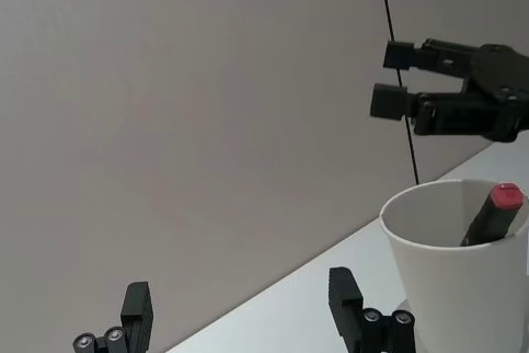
> Do you know how wide the marker located at (490, 226) is?
0.016 m.
> How far is the pen holder located at (466, 292) from the marker located at (490, 226)?
[1] 0.047 m
[2] 0.032 m
[3] 0.022 m
[4] 0.015 m
[1]
